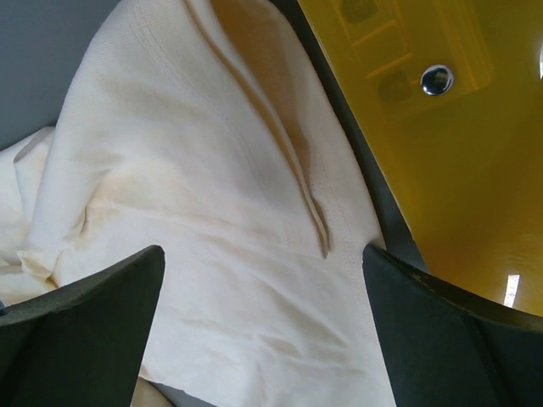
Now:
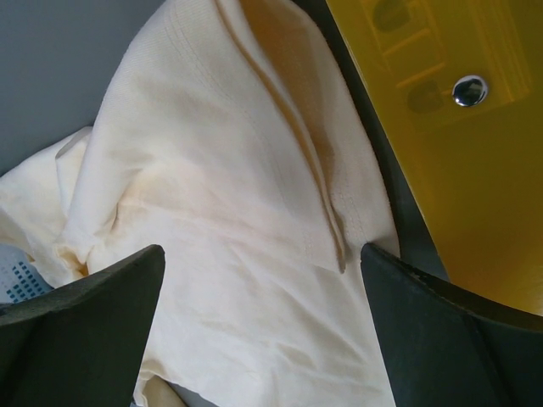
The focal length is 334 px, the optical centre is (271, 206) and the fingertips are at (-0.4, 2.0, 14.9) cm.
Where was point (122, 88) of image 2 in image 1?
[85, 88]
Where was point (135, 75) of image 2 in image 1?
[98, 75]
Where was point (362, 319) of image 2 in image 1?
[345, 305]
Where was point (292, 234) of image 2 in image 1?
[273, 226]
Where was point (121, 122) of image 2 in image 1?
[86, 123]
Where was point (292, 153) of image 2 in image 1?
[268, 147]
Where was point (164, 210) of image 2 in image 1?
[136, 210]
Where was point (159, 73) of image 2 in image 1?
[124, 72]
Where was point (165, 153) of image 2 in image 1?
[135, 152]
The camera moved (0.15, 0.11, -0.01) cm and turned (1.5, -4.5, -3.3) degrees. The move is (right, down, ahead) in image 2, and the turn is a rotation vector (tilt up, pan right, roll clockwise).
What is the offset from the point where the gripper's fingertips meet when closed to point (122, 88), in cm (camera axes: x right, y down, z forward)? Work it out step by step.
In image 1: (85, 88)
Lens distortion: small
Corrected for the turn = (85, 88) rotated by (-1.5, 4.5, 3.3) degrees = (126, 93)
Parallax in y = 93 - 88 = 5 px, too small to triangulate
Depth ≈ 13.8 cm
Right of the camera = (x - centre x) × depth / focal length = (122 - 271) × 13.8 / 334 = -6.2 cm
Down from the camera = (y - centre y) × depth / focal length = (88 - 206) × 13.8 / 334 = -4.9 cm
Offset = (right, down, depth) - fingertips = (-6.2, -4.9, 13.8) - (-0.4, 2.0, 14.9) = (-5.8, -6.9, -1.1) cm
Between the fingers? no
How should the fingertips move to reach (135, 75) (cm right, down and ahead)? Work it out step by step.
In image 1: (98, 75)
Lens distortion: small
Corrected for the turn = (98, 75) rotated by (-1.5, 4.5, 3.3) degrees = (139, 81)
Parallax in y = 81 - 75 = 6 px, too small to triangulate
Depth ≈ 13.2 cm
Right of the camera = (x - centre x) × depth / focal length = (135 - 271) × 13.2 / 334 = -5.4 cm
Down from the camera = (y - centre y) × depth / focal length = (75 - 206) × 13.2 / 334 = -5.2 cm
Offset = (right, down, depth) - fingertips = (-5.4, -5.2, 13.2) - (-0.4, 2.0, 14.9) = (-5.0, -7.2, -1.7) cm
Between the fingers? no
